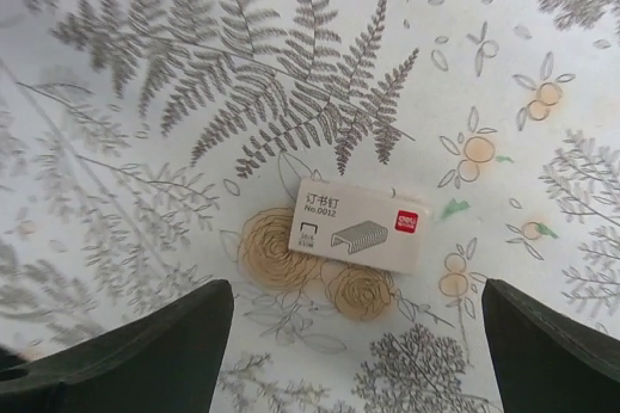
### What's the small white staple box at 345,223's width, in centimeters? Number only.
3.0

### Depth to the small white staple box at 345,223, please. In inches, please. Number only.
7.7

